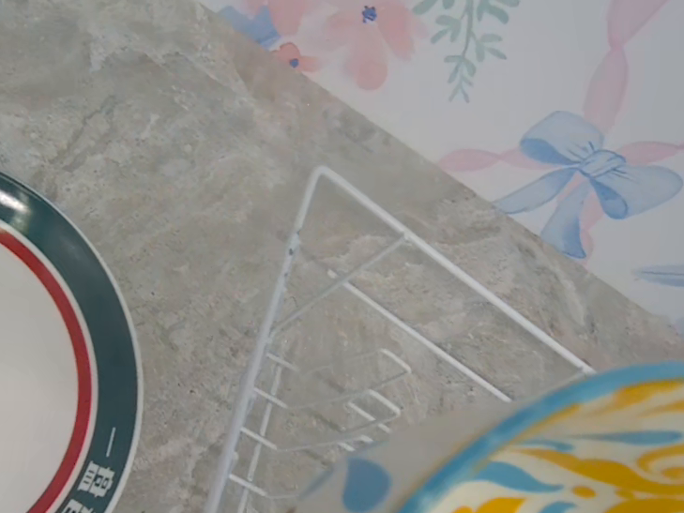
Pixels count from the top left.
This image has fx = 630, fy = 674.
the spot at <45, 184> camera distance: 35.0 cm
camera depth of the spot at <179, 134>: 43.0 cm
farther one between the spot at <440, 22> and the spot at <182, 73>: the spot at <440, 22>
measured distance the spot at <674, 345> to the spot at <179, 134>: 56.6 cm
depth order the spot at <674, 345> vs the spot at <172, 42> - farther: the spot at <674, 345>
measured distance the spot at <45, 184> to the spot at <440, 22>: 32.2 cm
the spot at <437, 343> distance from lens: 51.3 cm
